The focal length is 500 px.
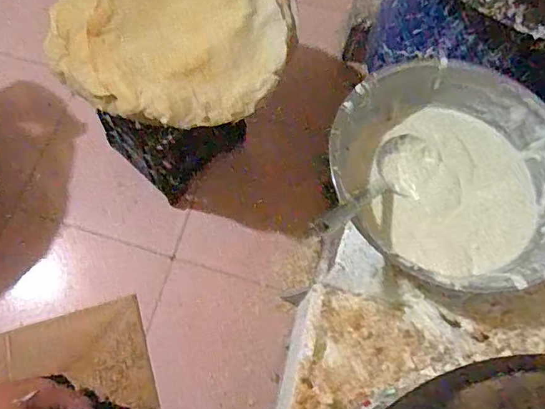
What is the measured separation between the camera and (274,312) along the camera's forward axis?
1.353m

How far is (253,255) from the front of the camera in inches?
55.61

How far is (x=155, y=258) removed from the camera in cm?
142.2

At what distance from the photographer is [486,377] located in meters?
0.523

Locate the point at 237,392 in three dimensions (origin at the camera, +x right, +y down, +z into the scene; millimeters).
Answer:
(-96, 470, 1330)

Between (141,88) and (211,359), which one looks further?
(211,359)

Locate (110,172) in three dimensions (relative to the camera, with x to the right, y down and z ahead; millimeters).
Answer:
(-487, -96, 1449)

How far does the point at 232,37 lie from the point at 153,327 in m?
0.797

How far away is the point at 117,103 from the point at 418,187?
59.3cm

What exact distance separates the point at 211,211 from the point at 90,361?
1.657 ft

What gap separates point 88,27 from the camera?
102.6cm

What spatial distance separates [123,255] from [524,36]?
109.9cm

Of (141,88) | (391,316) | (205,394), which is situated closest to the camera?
(391,316)

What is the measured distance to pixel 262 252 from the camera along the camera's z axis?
1.409m

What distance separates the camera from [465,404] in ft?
1.669

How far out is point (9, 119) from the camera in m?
1.473

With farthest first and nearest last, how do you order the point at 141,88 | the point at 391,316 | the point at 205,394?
the point at 205,394 → the point at 141,88 → the point at 391,316

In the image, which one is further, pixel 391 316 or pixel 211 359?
pixel 211 359

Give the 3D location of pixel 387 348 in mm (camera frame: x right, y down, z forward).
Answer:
(168, 214, 815)

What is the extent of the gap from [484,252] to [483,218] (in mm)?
55

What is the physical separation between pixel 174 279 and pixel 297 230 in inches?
14.47

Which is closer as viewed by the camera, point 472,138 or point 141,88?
point 472,138

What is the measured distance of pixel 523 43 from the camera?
0.828m
